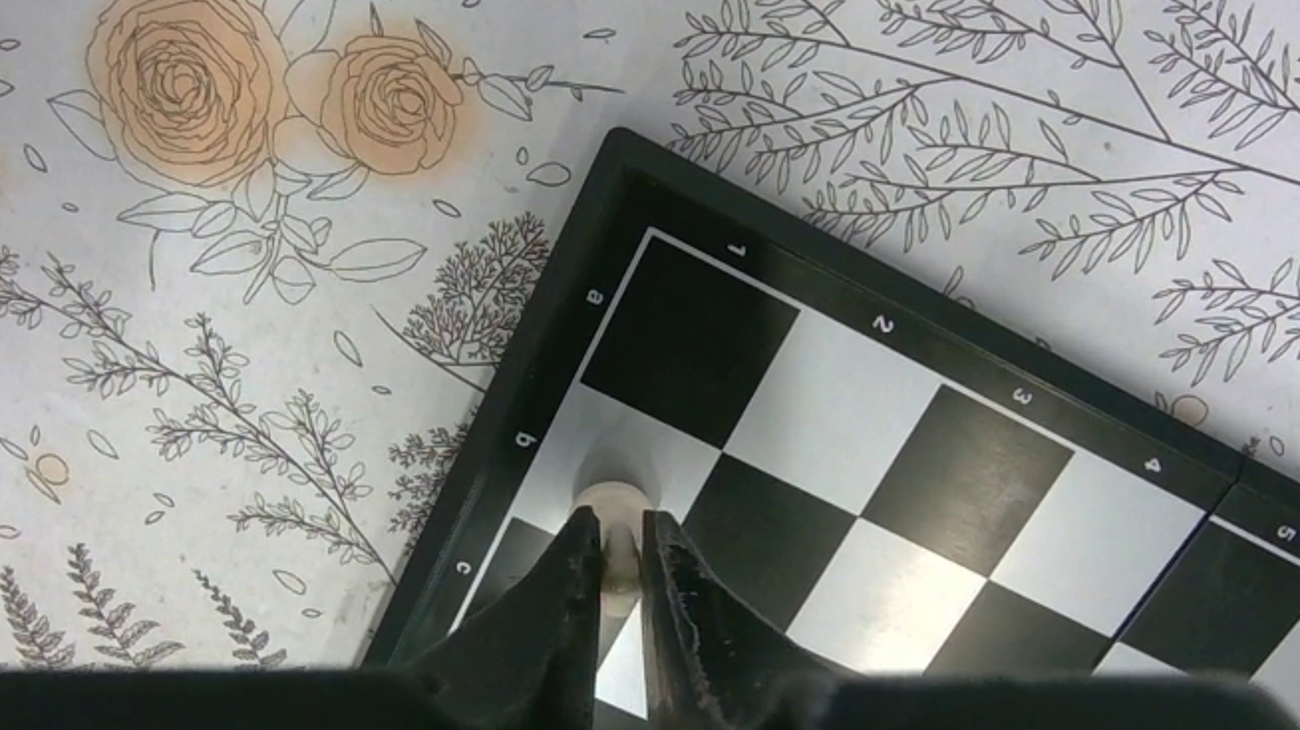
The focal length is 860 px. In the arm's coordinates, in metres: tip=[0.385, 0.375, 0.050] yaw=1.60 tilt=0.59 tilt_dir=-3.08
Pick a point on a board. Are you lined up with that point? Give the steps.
Board: at (963, 512)
Where the gripper would land: (626, 502)
Error right in the image: about 0.069 m
Error up in the image: about -0.008 m
Image right, in the arm's axes = (cos(yaw), sin(yaw)) = (cos(1.60), sin(1.60)) = (-0.029, 1.000)
Image up, in the arm's axes = (-sin(yaw), cos(yaw)) = (-1.000, -0.029)
Move = error right * image right + error up * image up = 0.069 * (-0.029, 1.000) + (-0.008) * (-1.000, -0.029) = (0.006, 0.069) m
Target = tip + move = (0.385, 0.375) + (0.006, 0.069) = (0.391, 0.444) m
Distance to move = sqrt(0.006^2 + 0.069^2) = 0.069 m
Lined up (within 0.02 m)? 0.069 >= 0.02, so no
